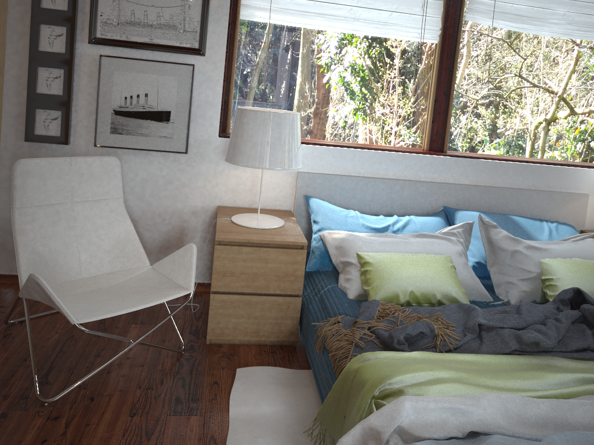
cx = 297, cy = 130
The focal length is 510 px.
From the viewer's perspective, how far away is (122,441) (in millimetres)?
1680

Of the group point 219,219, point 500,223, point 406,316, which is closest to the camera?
point 406,316

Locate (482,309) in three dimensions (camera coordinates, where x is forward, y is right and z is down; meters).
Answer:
(2.02, 0.74, 0.71)

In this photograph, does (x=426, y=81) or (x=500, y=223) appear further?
(x=426, y=81)

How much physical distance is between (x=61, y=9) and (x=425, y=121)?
86.7 inches

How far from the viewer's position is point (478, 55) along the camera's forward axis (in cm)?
321

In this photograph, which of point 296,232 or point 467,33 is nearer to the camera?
point 296,232

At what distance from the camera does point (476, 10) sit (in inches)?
123

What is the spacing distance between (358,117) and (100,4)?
1.61 m

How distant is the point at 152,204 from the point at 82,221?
0.54 meters

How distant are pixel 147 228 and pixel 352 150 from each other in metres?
1.27

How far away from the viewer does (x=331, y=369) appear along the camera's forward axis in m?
1.85

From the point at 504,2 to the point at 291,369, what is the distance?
2457mm

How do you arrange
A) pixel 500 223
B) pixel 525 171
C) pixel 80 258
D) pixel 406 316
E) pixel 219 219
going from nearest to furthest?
pixel 406 316 < pixel 80 258 < pixel 219 219 < pixel 500 223 < pixel 525 171

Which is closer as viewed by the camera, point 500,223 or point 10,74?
point 10,74

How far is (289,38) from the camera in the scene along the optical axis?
3.04m

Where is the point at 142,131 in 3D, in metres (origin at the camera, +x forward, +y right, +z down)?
(2.80, -0.86, 0.00)

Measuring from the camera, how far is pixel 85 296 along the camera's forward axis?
82.9 inches

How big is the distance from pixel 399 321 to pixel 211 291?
2.87 feet

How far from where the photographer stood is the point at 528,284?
2.46 m

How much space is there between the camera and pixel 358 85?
10.2ft

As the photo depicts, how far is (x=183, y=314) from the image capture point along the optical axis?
2633 millimetres

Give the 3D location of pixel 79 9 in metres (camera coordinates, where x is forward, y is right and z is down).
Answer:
(2.73, -1.17, -0.65)
